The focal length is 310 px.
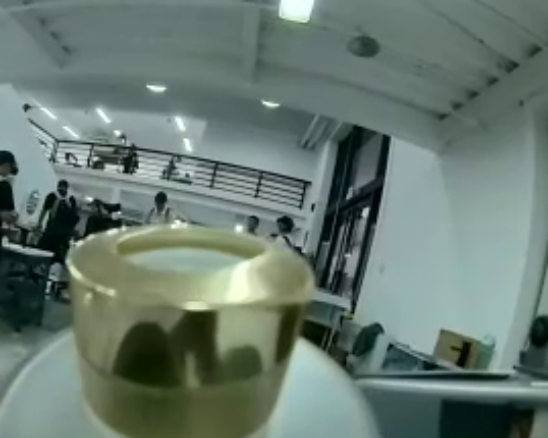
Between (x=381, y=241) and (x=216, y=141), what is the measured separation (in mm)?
4522

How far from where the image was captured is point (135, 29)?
7.648 feet

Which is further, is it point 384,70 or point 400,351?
point 384,70

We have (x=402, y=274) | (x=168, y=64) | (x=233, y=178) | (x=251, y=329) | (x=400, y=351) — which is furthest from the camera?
(x=233, y=178)

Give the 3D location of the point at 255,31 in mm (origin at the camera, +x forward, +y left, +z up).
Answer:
(2124, 57, 1297)

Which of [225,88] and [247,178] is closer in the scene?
[225,88]

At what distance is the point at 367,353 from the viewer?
281.2 cm

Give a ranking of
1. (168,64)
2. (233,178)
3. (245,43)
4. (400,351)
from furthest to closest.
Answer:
(233,178) → (168,64) → (245,43) → (400,351)

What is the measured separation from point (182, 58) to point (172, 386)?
10.132ft

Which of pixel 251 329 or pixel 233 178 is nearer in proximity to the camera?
pixel 251 329

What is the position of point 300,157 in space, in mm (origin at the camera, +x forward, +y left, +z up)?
(7399, -613, 1377)

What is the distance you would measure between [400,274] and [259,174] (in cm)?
447.5

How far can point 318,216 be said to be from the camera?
23.036 ft

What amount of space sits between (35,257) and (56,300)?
1.697ft

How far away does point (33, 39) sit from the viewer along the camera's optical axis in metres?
2.023

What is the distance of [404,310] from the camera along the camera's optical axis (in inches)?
113.99

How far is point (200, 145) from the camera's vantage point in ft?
22.883

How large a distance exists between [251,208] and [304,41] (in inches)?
191.37

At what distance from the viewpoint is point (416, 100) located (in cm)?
281.3

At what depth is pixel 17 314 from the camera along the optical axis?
2028 mm

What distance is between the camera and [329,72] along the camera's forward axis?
2.712 metres

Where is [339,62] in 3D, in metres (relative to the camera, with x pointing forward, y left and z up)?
(2.553, -0.558, 1.243)
